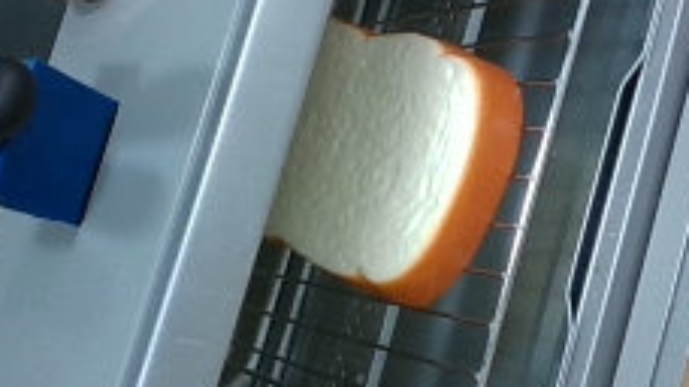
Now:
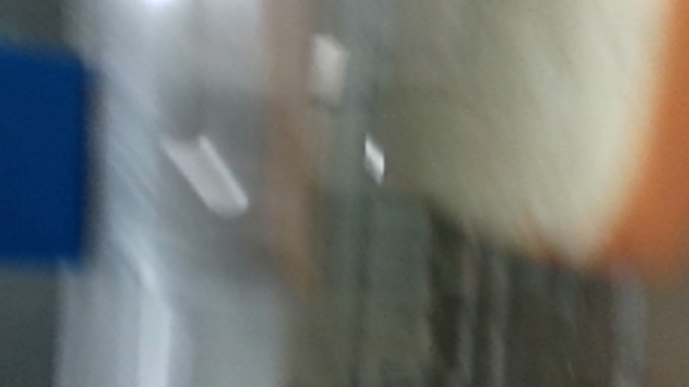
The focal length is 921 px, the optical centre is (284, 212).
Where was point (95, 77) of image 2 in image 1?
[121, 116]
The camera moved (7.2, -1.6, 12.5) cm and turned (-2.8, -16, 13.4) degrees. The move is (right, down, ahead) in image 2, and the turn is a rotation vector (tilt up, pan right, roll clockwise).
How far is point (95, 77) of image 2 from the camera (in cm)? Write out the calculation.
Match in image 1: (121, 116)
Lens distortion: small
Without the rotation = (121, 116) rotated by (2.8, 16, -13.4) degrees = (355, 82)
Parallax in x = 355 - 95 = 260 px
Pixels from centre = 355 - 284 = 71 px
Depth = (focal length × move right - pixels from centre × move ahead) / parallax = (921 × 7.2 - 71 × 12.5) / 260 = (6631.2 - 887.5) / 260 = 5743.7 / 260 = 22.1 cm
